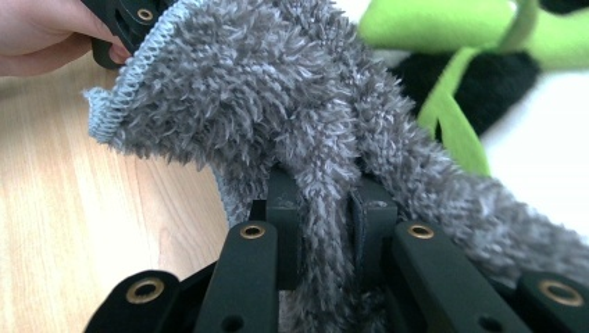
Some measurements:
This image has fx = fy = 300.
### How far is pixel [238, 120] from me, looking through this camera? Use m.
0.091 metres

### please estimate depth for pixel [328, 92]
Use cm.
8.8 centimetres

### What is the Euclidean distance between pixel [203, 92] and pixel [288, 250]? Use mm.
51 millimetres

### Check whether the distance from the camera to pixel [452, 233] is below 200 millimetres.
yes

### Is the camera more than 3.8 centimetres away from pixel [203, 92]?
yes

